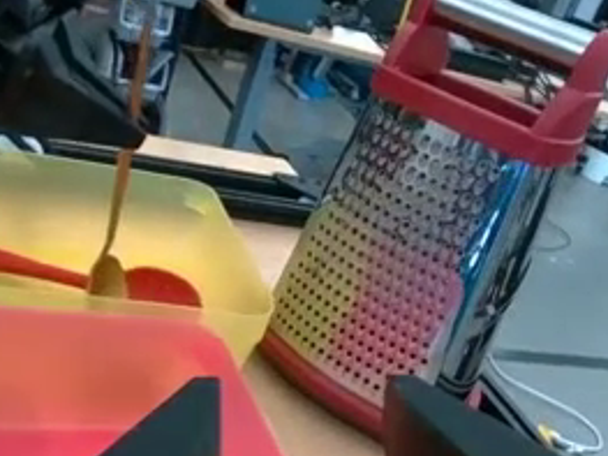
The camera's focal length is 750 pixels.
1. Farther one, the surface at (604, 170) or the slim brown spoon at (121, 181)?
The surface at (604, 170)
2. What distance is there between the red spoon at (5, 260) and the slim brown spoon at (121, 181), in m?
Roughly 0.093 m
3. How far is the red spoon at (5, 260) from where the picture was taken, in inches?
Roughly 18.7 in
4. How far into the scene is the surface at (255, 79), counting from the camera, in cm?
Roughly 255.3 cm
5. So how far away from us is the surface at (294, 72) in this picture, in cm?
Roughly 402.0 cm
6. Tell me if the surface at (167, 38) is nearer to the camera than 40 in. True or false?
False
